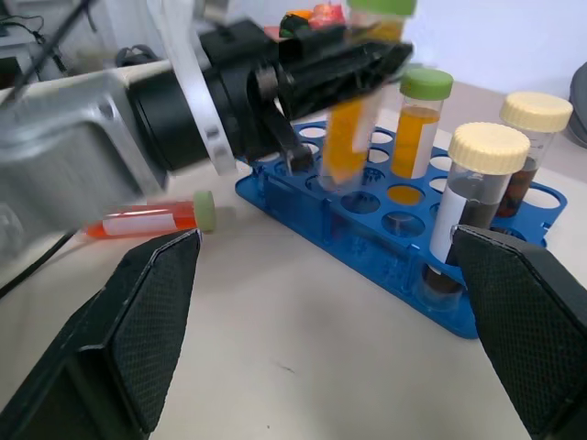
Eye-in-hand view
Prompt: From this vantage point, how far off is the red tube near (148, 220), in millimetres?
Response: roughly 293 mm

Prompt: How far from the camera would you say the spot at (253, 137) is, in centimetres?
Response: roughly 17.4 cm

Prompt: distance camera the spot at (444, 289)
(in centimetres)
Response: roughly 21.6 cm

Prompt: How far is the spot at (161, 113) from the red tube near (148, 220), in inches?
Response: roughly 6.0 in

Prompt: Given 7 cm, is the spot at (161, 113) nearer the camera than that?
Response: no

